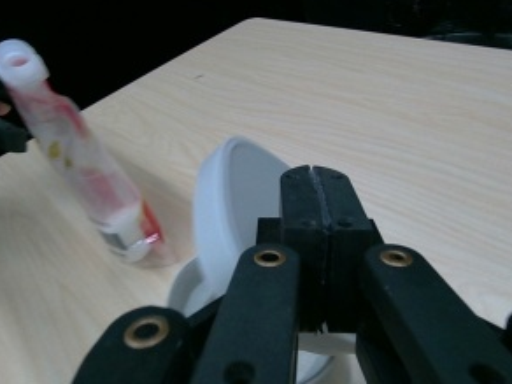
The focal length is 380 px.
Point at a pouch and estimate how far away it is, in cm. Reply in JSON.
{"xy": [78, 162], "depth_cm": 24.8}
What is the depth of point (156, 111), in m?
0.54
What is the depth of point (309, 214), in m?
0.09
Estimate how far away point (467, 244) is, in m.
0.28
